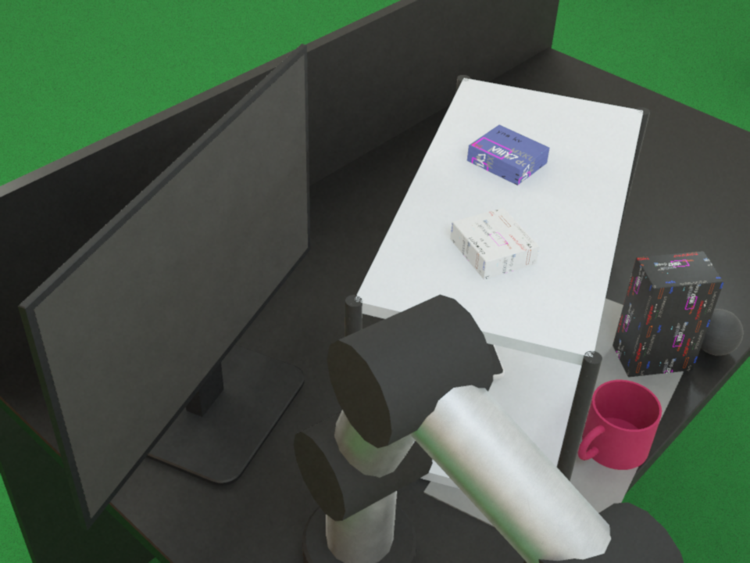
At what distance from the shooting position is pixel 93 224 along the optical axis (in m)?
1.369

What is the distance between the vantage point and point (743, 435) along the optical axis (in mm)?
2175

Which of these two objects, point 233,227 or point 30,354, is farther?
point 30,354

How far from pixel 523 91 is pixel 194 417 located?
657 mm

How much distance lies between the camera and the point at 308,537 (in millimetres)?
1129

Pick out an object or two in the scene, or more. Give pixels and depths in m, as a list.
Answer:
- box [508, 154]: 1.253 m

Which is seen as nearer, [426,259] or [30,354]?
[426,259]

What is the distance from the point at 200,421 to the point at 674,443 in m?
1.253

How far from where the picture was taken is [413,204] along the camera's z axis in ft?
3.972

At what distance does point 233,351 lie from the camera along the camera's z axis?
1.385 metres

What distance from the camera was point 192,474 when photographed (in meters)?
1.227

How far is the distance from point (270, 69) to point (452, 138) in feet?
1.111

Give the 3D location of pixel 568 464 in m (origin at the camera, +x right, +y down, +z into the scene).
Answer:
(0.222, 0.210, 1.123)

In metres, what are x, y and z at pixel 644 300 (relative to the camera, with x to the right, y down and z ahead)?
(0.359, 0.025, 1.301)

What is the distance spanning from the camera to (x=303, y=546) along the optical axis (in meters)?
1.124

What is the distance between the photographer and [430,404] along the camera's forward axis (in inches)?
32.47

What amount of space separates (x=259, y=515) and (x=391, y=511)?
0.205 meters

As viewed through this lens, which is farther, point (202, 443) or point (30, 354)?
point (30, 354)
